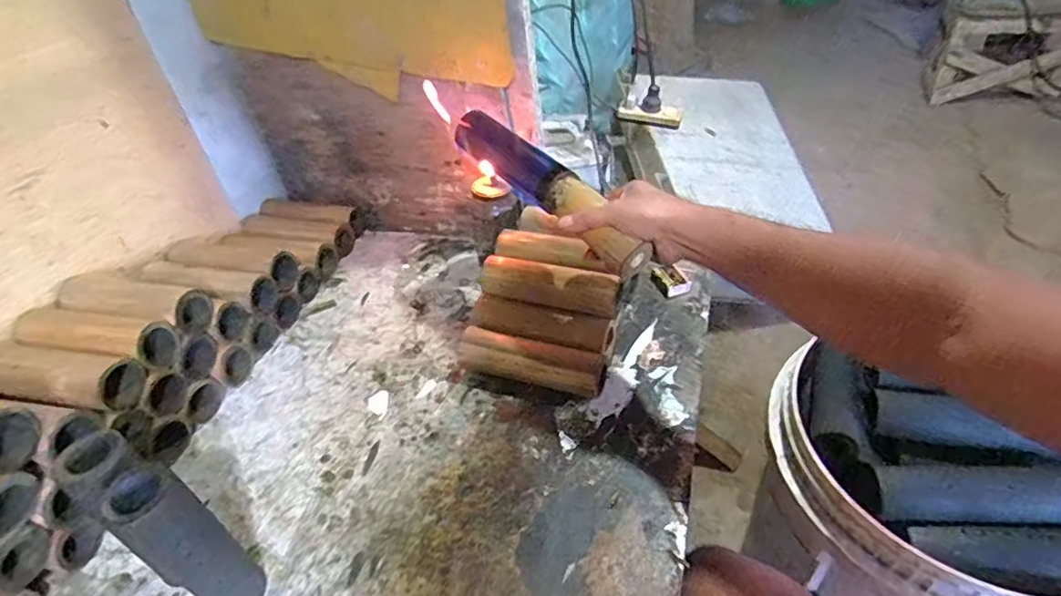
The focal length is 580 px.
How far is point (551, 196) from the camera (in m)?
0.618
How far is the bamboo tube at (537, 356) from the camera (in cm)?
68.5
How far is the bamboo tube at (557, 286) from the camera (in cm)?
71.5
